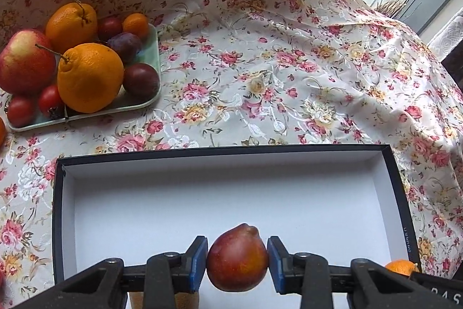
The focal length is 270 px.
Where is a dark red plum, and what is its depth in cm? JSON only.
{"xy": [237, 258], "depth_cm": 11.8}
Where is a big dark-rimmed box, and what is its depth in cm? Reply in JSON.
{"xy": [396, 198], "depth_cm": 25.2}
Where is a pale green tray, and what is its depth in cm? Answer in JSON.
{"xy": [152, 99], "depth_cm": 25.0}
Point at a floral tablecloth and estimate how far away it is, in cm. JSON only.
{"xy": [273, 65], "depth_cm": 31.1}
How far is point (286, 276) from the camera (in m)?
0.096
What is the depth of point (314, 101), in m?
0.309
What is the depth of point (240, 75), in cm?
30.0
